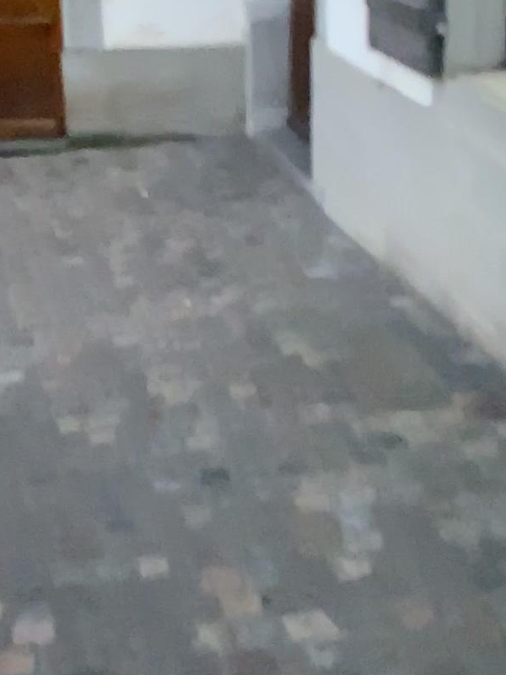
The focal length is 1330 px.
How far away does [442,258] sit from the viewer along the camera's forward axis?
14.1ft

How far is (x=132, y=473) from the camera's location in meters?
3.34

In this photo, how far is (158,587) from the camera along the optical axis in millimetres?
2804

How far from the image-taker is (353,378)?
387cm

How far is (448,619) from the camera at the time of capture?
8.65 ft

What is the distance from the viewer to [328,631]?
2616mm

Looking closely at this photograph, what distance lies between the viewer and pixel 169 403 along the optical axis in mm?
3759

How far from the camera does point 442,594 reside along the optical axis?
2727 mm

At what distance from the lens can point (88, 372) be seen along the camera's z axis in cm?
402
